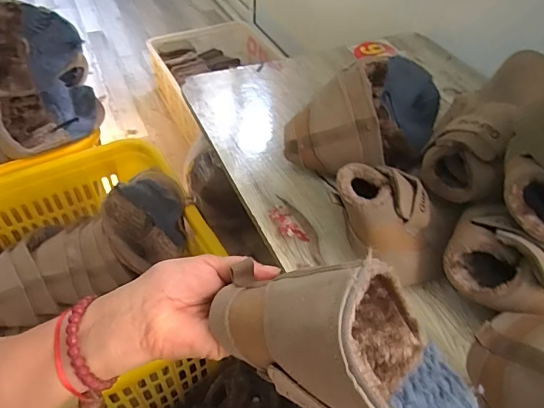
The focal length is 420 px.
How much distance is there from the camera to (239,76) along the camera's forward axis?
2.760ft

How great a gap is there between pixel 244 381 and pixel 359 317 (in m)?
0.491

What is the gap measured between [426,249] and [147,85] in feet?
5.439

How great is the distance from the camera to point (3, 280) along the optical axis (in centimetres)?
84.8

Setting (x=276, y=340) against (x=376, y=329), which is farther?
(x=376, y=329)

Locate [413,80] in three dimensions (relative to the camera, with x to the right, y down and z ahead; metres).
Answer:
(0.238, -0.206, 0.713)

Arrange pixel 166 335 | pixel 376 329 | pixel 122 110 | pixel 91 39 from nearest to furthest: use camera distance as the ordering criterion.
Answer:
pixel 166 335
pixel 376 329
pixel 122 110
pixel 91 39

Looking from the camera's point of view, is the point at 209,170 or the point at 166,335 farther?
the point at 209,170

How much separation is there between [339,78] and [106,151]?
0.546 m

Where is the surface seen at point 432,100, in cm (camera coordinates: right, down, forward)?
(28.0, -18.0, 73.9)

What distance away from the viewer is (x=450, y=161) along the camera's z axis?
1.948 ft

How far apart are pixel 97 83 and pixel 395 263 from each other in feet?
5.940

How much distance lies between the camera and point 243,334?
0.268 m

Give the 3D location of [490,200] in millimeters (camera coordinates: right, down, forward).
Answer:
(284, -4, 553)

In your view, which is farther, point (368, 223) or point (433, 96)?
point (433, 96)

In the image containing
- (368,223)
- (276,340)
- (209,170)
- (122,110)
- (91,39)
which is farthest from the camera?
(91,39)

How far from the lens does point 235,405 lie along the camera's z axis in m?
0.766

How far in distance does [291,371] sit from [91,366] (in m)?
0.135

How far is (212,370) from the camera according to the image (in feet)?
2.712

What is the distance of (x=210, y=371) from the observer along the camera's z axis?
0.828m

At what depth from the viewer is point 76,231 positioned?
0.898 m

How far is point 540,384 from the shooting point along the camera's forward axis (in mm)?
371

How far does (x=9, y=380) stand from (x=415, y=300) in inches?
16.99
